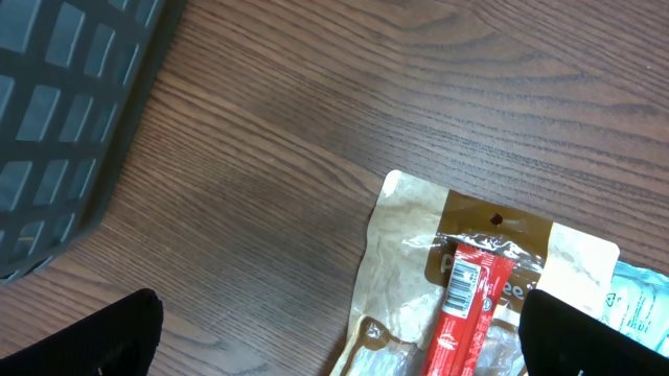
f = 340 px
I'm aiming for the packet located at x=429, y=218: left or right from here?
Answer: My answer: right.
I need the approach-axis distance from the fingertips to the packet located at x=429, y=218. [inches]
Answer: It's 5.3 inches.
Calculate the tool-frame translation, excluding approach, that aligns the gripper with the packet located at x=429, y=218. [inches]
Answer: Shift 2.6 inches right and 2.0 inches down.
